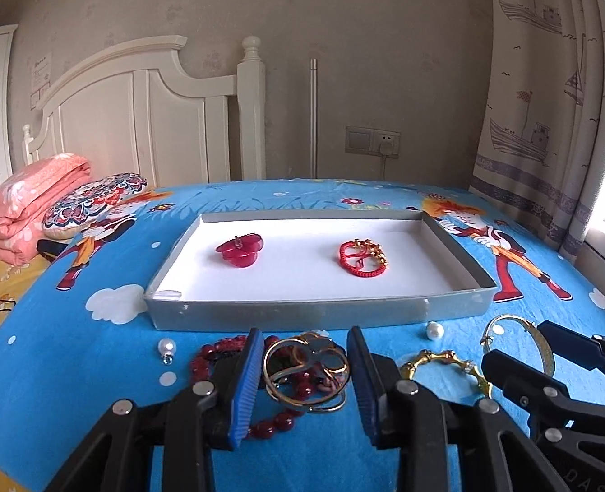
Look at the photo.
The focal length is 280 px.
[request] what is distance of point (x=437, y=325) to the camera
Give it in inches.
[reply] Roughly 7.5in.
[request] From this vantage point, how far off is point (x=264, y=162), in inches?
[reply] Estimated at 35.1in.
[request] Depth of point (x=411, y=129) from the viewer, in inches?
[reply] 31.3in, roughly.
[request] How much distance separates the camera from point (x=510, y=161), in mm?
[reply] I'd say 492mm.
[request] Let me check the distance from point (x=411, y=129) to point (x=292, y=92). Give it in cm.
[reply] ~39.9cm
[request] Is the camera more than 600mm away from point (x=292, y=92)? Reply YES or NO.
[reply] YES
